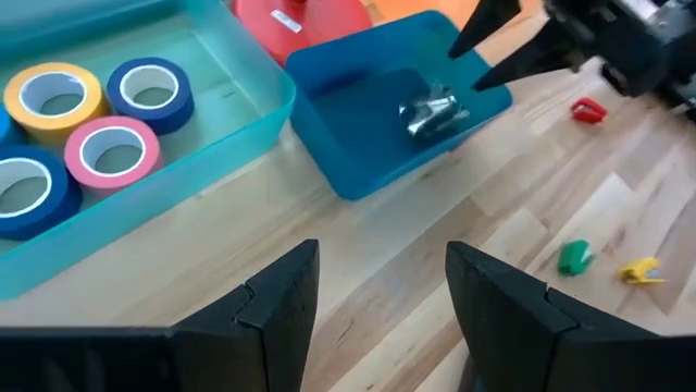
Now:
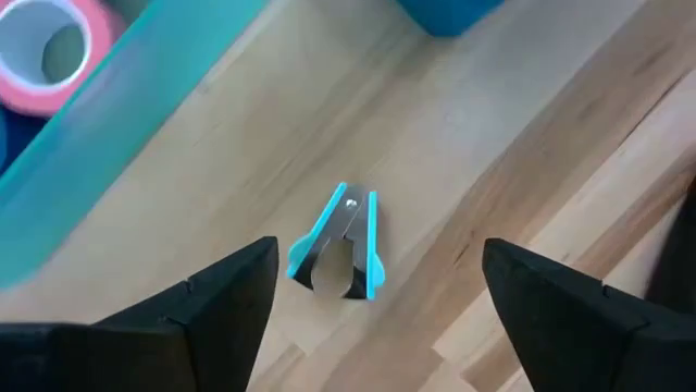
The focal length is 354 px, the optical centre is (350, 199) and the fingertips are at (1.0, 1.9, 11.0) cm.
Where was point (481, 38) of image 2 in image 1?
[370, 205]
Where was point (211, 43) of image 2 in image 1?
[215, 173]
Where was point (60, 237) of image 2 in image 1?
[53, 273]
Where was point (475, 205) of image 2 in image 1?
[355, 302]
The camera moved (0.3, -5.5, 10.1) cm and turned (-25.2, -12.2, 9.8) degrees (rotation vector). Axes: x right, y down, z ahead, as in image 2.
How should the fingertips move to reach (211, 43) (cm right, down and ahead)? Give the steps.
Match in image 1: (215, 173)
Lens distortion: small
With the camera's turn undone = (215, 173) rotated by (25.2, 12.2, -9.8) degrees = (269, 27)
Parallax in x = 269 − 211 = 58 px
Pixels from centre = 269 − 350 = -81 px
Depth = (focal length × move right − pixels from centre × move ahead) ÷ parallax = (354 × 0.3 − (-81) × 10.1) ÷ 58 = (106.2 − (-818.1)) ÷ 58 = 924.3 ÷ 58 = 15.9 cm
Right of the camera = (x − centre x) × depth ÷ focal length = (211 − 350) × 15.9 ÷ 354 = -6.2 cm
Down from the camera = (y − centre y) × depth ÷ focal length = (43 − 199) × 15.9 ÷ 354 = -7.0 cm
From the fingertips = (right, down, depth) − fingertips = (-6.2, -7.0, 15.9) − (1.0, 1.9, 11.0) = (-7.2, -8.9, 4.9) cm
Between the fingers? no
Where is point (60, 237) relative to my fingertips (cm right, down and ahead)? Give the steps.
Match in image 1: (53, 273)
Lens distortion: small
With the camera's turn undone = (53, 273) rotated by (25.2, 12.2, -9.8) degrees = (169, 153)
Parallax in x = 169 − 60 = 109 px
Pixels from centre = 169 − 350 = -181 px
Depth = (focal length × move right − pixels from centre × move ahead) ÷ parallax = (354 × 0.3 − (-181) × 10.1) ÷ 109 = (106.2 − (-1828.1)) ÷ 109 = 1934.3 ÷ 109 = 17.7 cm
Right of the camera ≈ -14.7 cm
Down from the camera ≈ 2.0 cm
From the fingertips = (right, down, depth) − fingertips = (-14.7, 2.0, 17.7) − (1.0, 1.9, 11.0) = (-15.7, 0.1, 6.7) cm
Between the fingers? no
